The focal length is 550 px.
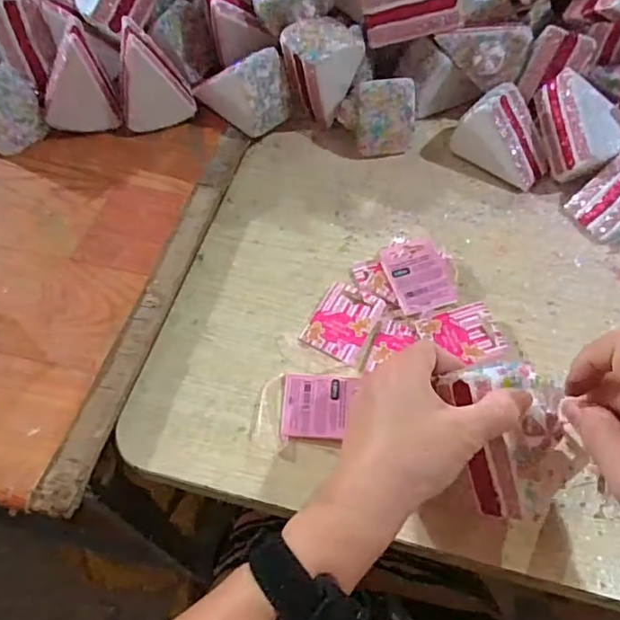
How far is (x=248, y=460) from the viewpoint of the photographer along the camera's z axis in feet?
1.210

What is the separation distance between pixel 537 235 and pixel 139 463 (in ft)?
1.208

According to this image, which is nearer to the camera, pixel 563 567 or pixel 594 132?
pixel 563 567

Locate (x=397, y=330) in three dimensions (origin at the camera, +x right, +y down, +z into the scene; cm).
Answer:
(6.7, 1.5, 41.9)

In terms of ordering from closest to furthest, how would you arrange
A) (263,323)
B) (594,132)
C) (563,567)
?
(563,567) < (263,323) < (594,132)

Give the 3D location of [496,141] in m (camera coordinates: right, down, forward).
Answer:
(0.166, -0.150, 0.490)

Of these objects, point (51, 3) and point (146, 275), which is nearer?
point (146, 275)

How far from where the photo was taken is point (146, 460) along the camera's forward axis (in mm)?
366

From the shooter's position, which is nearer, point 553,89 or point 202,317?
point 202,317

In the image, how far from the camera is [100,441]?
36.0cm

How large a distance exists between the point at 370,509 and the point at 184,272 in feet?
0.821

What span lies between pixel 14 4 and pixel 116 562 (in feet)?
2.910

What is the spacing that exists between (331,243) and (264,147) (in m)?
0.129

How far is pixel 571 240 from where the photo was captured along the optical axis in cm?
47.4

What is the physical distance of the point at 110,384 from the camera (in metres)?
0.383

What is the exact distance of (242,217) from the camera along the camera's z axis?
1.581 feet

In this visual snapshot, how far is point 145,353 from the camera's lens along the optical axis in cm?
40.2

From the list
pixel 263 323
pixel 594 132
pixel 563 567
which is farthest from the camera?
pixel 594 132

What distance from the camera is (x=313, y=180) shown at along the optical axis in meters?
0.515

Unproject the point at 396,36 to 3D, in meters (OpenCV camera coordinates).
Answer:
(0.081, -0.256, 0.513)

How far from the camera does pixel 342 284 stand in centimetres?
43.8

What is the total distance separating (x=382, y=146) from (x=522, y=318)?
20.6 centimetres

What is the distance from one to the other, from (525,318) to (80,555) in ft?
3.002
